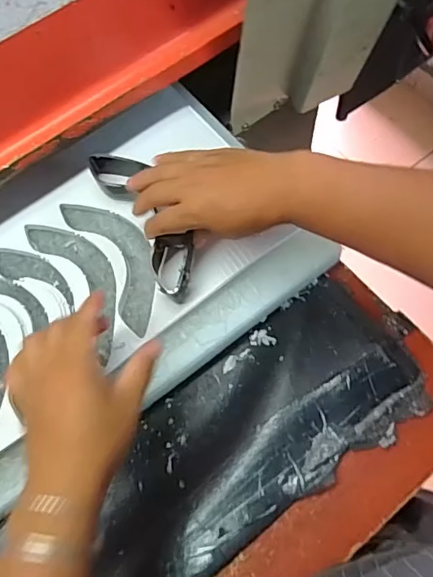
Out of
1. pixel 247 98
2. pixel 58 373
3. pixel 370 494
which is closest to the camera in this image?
pixel 58 373

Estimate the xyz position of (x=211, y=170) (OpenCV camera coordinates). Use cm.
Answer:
(-0.4, -10.0, 40.5)

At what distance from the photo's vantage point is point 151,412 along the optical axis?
0.49 m

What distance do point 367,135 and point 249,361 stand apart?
170.1 centimetres

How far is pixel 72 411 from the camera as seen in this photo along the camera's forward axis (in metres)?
0.34

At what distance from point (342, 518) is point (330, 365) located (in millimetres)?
121

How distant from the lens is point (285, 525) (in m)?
0.44

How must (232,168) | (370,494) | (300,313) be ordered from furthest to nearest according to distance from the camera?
(300,313) > (370,494) > (232,168)

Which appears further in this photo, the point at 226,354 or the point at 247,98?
the point at 247,98

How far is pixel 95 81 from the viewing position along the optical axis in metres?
0.51

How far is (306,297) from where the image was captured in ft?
1.68

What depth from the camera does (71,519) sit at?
322 mm

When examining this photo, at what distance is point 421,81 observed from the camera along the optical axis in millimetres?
1735

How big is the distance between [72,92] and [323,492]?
455 millimetres

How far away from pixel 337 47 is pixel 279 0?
120 millimetres

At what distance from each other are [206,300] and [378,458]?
19.9 cm

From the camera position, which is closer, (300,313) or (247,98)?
(300,313)

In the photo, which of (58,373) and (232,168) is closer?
(58,373)

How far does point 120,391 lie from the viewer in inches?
14.23

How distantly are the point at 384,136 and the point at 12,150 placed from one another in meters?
1.75

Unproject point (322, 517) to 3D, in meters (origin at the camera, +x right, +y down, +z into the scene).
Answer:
(0.085, 0.181, 0.435)

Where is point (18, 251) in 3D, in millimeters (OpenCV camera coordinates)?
(-210, -41, 514)

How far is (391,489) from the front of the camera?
43.9 centimetres
